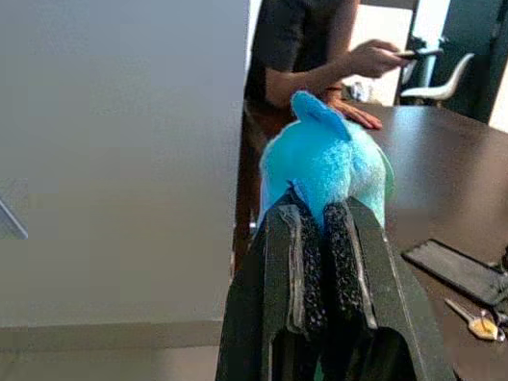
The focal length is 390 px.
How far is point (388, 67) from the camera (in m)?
0.866
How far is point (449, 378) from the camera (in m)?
0.061
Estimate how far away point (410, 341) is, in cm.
6.3
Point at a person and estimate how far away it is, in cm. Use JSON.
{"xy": [322, 18], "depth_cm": 101.1}
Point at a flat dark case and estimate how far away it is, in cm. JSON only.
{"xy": [457, 271], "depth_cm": 41.4}
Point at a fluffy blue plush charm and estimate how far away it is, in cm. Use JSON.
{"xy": [324, 158], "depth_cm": 10.1}
